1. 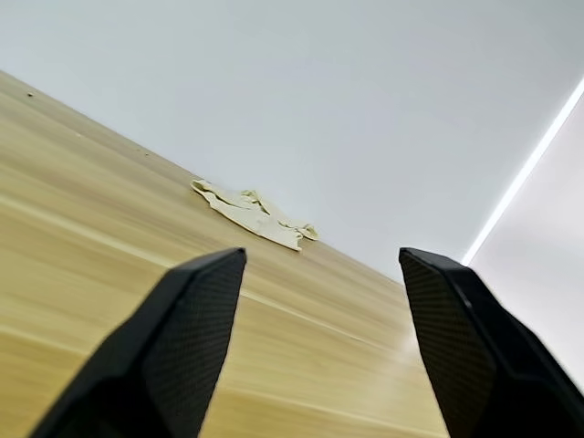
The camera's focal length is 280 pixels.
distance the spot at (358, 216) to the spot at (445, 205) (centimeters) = 24.5
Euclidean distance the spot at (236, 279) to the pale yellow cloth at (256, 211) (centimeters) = 47.9
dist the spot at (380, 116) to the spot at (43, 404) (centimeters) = 66.2
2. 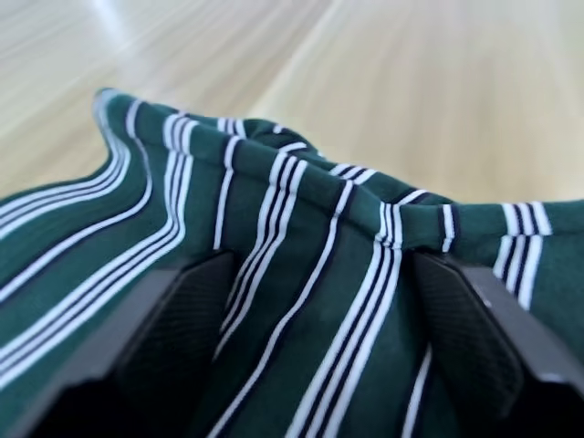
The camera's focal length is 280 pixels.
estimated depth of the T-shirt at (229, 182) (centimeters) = 10.8
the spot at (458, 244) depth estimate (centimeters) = 9.1
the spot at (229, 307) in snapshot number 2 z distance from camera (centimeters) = 9.3
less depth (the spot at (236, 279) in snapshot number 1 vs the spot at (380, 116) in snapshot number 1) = spot at (236, 279) in snapshot number 1
